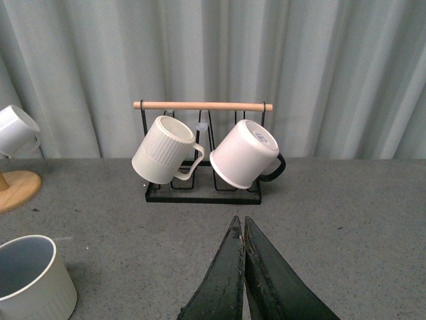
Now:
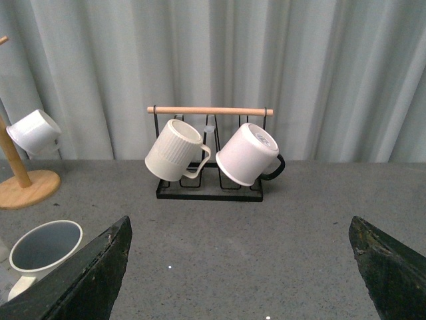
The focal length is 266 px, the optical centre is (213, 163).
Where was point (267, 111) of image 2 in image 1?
[266, 105]
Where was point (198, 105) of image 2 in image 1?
[191, 99]
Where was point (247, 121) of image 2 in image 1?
[244, 115]
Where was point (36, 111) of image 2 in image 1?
[9, 108]
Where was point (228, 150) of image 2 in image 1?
[223, 150]
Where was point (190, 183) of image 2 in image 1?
[182, 184]
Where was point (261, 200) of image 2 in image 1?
[259, 202]
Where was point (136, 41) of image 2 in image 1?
[120, 28]
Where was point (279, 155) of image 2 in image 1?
[280, 155]
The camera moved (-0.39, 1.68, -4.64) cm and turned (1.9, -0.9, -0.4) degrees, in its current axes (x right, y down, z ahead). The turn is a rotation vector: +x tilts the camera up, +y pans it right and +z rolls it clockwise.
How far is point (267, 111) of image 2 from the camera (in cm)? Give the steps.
In image 1: (266, 105)
Lens distortion: small
With the camera's turn undone = (266, 105) rotated by (-1.9, 0.9, 0.4) degrees = (270, 114)
Disparity in x = 270 - 267 = 3 px, too small to triangulate
Depth by eye ≈ 51.4 cm
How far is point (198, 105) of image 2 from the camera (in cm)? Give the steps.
In image 1: (191, 99)
Lens distortion: small
With the camera's turn undone = (191, 99) rotated by (-1.9, 0.9, 0.4) degrees = (196, 108)
Disparity in y = 108 - 105 = 3 px, too small to triangulate
Depth by eye ≈ 64.5 cm
